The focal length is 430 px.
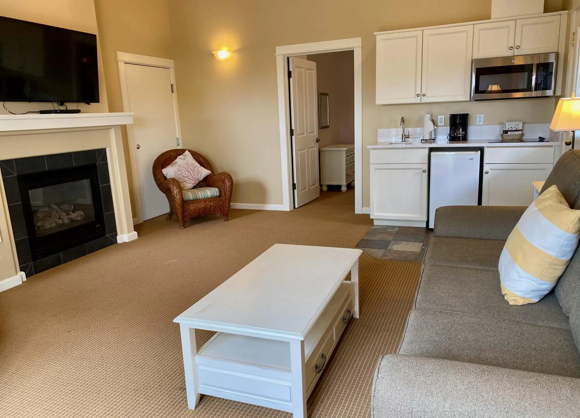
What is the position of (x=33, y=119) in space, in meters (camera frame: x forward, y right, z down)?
(3.39, -2.02, -0.70)

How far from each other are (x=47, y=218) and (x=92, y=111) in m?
1.14

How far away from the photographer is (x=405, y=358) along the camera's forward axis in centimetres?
112

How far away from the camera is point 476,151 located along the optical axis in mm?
4125

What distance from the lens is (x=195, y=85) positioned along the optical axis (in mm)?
5805

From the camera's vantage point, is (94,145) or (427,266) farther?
(94,145)

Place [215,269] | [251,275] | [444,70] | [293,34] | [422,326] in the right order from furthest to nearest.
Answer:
[293,34]
[444,70]
[215,269]
[251,275]
[422,326]

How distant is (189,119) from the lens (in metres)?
5.94

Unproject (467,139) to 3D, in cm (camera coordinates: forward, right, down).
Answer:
(462, 190, -74)

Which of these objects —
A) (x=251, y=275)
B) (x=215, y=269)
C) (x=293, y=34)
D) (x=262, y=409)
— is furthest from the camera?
(x=293, y=34)

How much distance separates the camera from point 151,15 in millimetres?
5445

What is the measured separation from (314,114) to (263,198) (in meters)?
1.43

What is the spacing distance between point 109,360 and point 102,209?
234 centimetres

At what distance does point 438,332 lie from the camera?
4.88 ft

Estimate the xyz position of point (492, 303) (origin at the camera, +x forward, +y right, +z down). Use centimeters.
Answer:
(171, 80, 37)

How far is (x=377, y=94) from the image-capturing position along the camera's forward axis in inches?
184

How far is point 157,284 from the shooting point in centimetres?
334

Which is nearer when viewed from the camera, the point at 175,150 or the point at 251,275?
the point at 251,275

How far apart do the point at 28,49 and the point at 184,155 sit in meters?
2.15

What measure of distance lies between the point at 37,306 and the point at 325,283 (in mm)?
2168

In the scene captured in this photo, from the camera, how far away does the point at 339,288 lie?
2490 millimetres

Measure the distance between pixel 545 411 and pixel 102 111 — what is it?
4.44m

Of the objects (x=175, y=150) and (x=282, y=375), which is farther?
(x=175, y=150)
